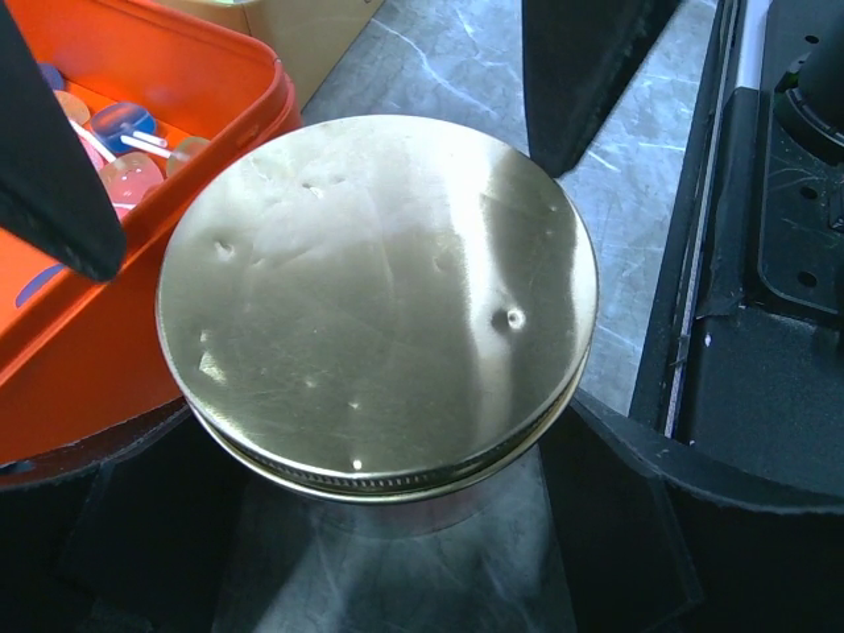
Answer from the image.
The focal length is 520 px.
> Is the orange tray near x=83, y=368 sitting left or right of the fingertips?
left
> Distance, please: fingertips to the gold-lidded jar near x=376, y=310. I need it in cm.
6.2
